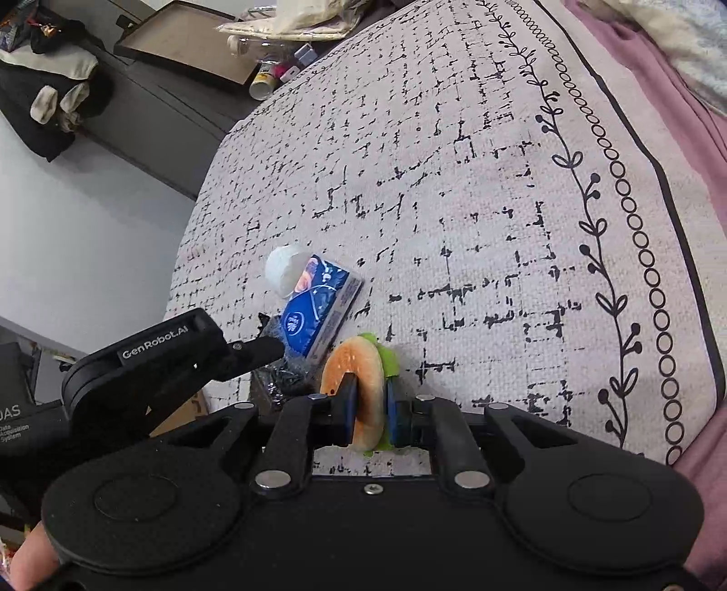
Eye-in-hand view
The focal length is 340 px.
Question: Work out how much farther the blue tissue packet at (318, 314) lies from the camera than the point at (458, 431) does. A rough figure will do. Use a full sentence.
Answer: The blue tissue packet at (318, 314) is more remote from the camera than the point at (458, 431) by 15 cm.

